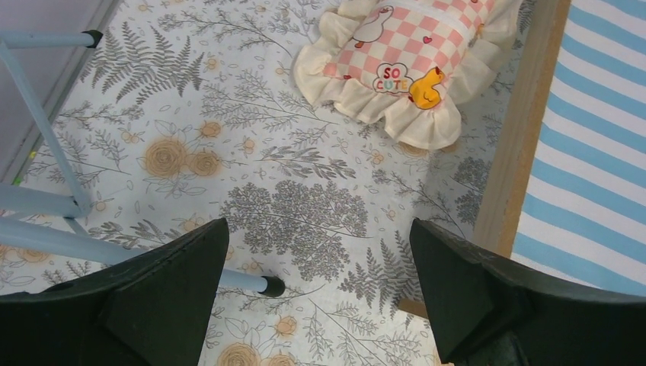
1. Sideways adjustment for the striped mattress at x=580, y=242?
right: 229 mm
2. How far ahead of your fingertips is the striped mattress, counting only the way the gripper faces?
roughly 66 mm
